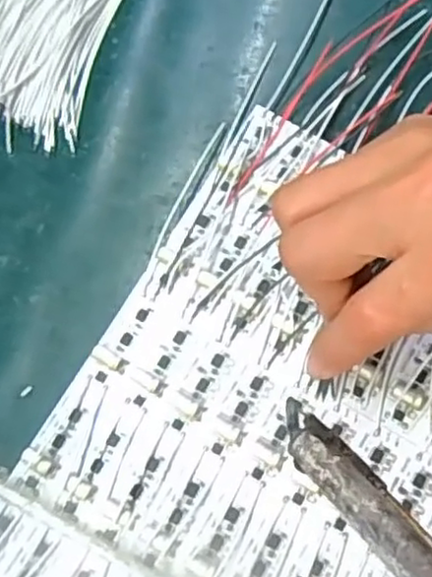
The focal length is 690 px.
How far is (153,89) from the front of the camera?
1.021 feet

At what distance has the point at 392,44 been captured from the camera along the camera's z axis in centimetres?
30.0

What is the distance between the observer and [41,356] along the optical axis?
0.285 meters

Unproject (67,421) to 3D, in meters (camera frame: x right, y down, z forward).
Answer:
(-0.056, 0.051, 0.275)

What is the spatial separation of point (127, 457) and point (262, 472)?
0.170 ft

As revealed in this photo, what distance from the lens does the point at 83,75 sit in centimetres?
31.5

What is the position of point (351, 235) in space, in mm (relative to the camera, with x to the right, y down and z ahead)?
(42, -16, 206)

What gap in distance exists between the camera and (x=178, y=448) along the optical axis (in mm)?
268

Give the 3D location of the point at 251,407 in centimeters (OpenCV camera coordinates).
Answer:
(1.4, 4.6, 26.9)

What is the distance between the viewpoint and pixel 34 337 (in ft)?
0.943

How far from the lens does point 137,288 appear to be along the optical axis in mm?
287

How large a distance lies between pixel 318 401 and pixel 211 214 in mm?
89

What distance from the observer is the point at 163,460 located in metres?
0.268

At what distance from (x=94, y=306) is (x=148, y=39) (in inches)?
4.90

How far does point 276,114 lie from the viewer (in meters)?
0.298

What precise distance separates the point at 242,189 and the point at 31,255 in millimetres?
91
